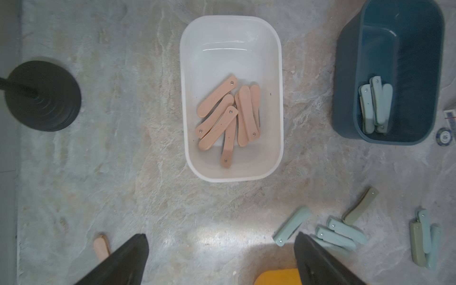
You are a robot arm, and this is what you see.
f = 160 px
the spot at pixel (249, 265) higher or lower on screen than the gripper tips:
lower
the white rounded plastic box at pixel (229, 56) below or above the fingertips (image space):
above
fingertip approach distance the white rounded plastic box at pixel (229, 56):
285 millimetres
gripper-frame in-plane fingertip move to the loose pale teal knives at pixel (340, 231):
right: 254 millimetres; down: 211 millimetres
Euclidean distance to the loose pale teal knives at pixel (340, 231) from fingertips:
370 millimetres
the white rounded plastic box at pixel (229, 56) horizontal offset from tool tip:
right: 14 millimetres
